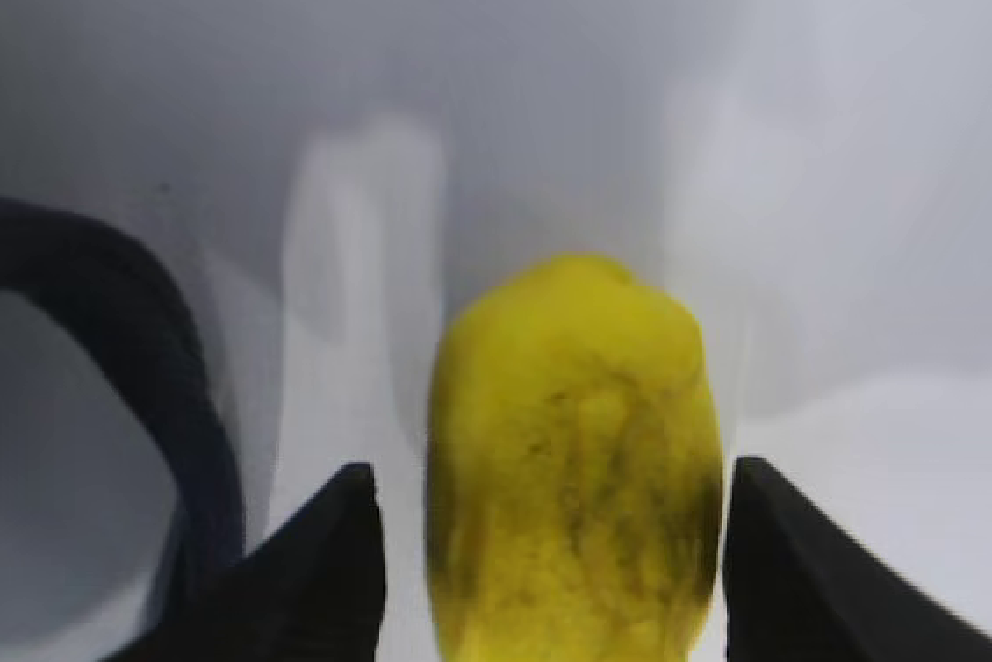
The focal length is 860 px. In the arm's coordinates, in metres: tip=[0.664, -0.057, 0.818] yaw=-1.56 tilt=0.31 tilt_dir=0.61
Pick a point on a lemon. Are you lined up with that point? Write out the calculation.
Lemon: at (575, 494)
Where the gripper would land: (547, 520)
Offset right in the picture ≈ 0.005 m
Offset up in the picture ≈ 0.009 m
Picture right, in the arm's axes = (cos(yaw), sin(yaw)) = (cos(-1.56), sin(-1.56)) = (0.011, -1.000)
Picture up, in the arm's axes = (-sin(yaw), cos(yaw)) = (1.000, 0.011)
Move = offset right × picture right + offset up × picture up = 0.005 × (0.011, -1.000) + 0.009 × (1.000, 0.011) = (0.009, -0.005) m
Goal = tip + move = (0.664, -0.057) + (0.009, -0.005) = (0.673, -0.062) m
Distance to move = √(0.009² + (-0.005)²) = 0.010 m
Lined up (within 0.02 m)? 0.010 < 0.02, so yes
